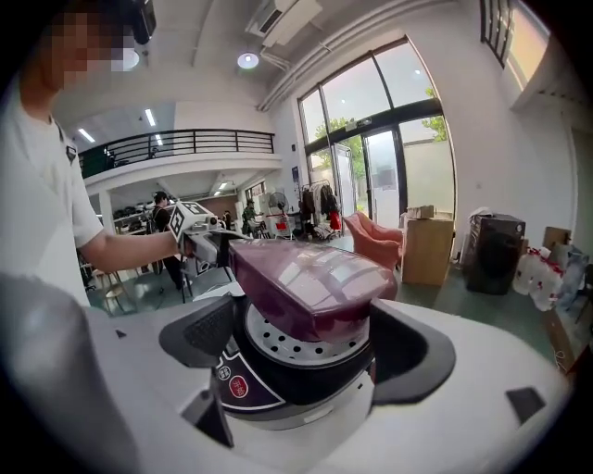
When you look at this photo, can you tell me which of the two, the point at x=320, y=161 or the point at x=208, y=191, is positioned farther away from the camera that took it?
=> The point at x=208, y=191
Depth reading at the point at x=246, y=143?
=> 3.90 m
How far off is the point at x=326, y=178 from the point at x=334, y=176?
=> 0.28 m
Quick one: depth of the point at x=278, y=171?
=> 4.70 m
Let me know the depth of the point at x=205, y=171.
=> 3.34 m
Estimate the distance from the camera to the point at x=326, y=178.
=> 3.61 m
